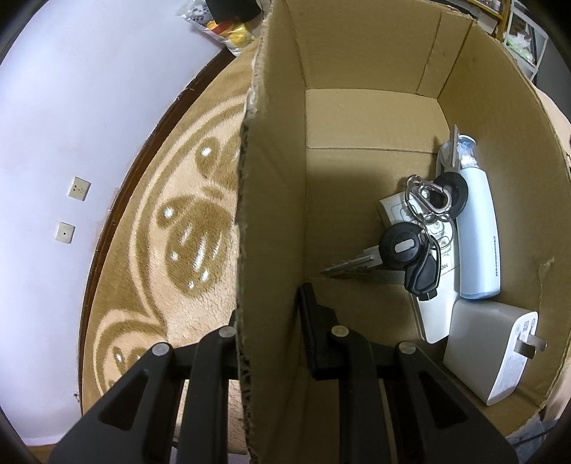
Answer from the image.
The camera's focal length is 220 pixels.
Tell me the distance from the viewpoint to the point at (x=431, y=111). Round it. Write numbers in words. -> fifteen centimetres
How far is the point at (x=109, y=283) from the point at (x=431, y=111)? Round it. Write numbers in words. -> forty-three centimetres
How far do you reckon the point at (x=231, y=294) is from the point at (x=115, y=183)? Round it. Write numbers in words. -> ninety-nine centimetres
